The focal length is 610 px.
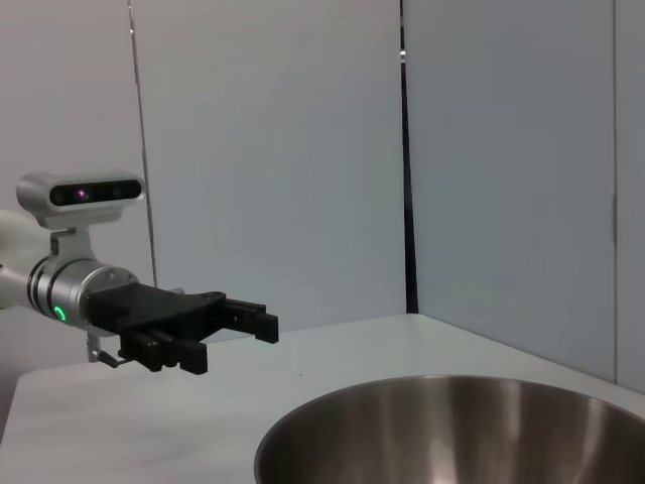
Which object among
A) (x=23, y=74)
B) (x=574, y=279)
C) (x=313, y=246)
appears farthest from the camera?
(x=313, y=246)

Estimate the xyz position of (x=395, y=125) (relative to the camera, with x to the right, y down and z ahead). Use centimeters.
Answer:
(10.6, -18.8, 97.4)

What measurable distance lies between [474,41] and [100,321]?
23.45 inches

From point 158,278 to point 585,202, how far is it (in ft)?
1.878

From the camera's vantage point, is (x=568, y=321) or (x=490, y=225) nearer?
(x=568, y=321)

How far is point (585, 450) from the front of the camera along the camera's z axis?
1.227 feet

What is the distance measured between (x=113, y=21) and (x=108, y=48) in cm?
3.7

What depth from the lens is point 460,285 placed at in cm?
89.9

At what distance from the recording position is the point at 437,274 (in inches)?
37.37

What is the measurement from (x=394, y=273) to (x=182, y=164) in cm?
38.2

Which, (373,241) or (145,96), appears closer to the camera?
(145,96)

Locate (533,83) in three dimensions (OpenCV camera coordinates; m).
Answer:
(0.236, -0.185, 0.711)

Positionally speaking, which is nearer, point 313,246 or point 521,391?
point 521,391

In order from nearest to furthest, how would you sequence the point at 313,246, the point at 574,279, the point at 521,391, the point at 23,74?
1. the point at 521,391
2. the point at 574,279
3. the point at 23,74
4. the point at 313,246

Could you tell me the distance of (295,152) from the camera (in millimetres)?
926

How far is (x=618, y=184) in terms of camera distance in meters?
0.618

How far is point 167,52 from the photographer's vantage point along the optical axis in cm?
85.1

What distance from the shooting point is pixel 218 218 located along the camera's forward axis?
89.8 centimetres

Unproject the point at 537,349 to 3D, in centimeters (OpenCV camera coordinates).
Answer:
(25.9, 13.2, 76.5)

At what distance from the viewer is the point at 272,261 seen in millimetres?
935

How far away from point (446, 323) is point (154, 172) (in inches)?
19.39

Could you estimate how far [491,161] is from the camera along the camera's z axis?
0.799m

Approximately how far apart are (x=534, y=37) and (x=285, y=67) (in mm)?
362
